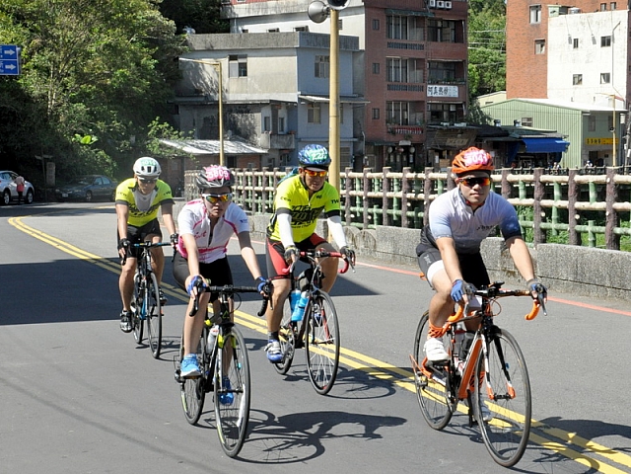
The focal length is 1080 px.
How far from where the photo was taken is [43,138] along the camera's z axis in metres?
58.3

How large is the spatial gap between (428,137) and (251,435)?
69.4m

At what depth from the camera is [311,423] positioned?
7.27m

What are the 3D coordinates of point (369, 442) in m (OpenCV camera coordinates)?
(0.34, 1.29, 6.72)

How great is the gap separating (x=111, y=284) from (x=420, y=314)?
5282 millimetres

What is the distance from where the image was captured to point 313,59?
6888cm

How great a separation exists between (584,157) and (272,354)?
72.0 m

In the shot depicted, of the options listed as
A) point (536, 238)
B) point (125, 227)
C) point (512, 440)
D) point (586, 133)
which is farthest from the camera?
point (586, 133)

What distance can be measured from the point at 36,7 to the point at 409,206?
1710 inches

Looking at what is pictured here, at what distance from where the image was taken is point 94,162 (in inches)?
2437

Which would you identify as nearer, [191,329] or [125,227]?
[191,329]

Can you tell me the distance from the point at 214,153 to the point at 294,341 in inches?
2251

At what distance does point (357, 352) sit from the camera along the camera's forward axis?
33.0 ft

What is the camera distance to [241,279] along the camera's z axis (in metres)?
16.3

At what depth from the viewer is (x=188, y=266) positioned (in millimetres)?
7273

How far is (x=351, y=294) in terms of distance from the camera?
14.6 metres

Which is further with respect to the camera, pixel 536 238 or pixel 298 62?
pixel 298 62

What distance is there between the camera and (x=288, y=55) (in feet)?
222

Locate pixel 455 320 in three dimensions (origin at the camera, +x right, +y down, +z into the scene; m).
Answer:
(0.83, 0.50, 6.42)

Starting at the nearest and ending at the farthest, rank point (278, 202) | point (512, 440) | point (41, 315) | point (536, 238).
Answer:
point (512, 440), point (278, 202), point (41, 315), point (536, 238)

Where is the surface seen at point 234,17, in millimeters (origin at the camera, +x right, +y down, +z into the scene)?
(-5823, -15705, 77051)

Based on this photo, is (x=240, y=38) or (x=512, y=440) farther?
(x=240, y=38)

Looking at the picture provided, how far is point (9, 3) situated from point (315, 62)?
20.0 meters
